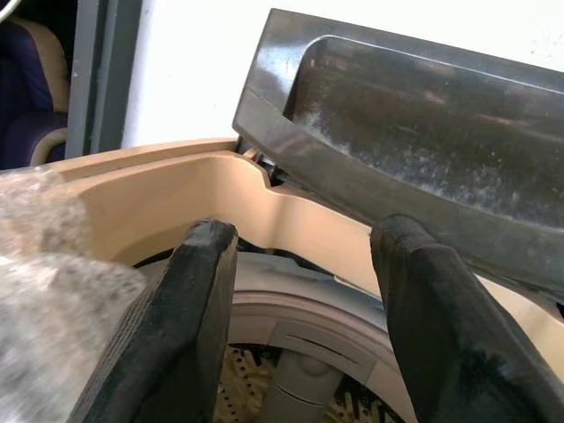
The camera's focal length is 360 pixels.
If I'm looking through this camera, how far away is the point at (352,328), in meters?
0.381 m
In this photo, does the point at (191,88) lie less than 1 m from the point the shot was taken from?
yep
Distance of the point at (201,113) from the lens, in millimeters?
585 mm
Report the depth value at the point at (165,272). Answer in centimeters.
7.0 cm
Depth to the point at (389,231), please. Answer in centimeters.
9.2 cm
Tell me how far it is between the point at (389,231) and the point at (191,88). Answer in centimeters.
56.0 cm
